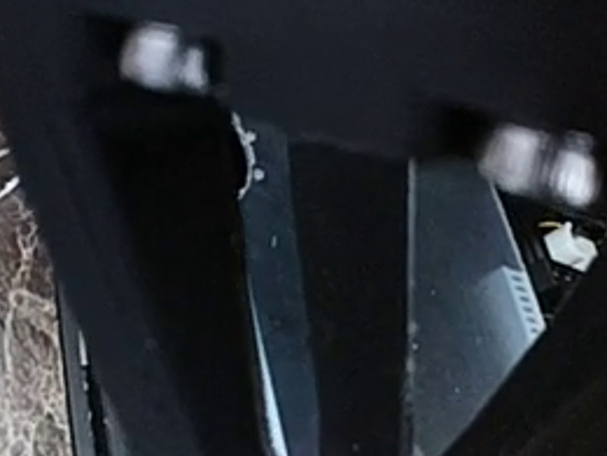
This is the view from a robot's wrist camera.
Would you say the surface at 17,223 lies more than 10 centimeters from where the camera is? Yes.
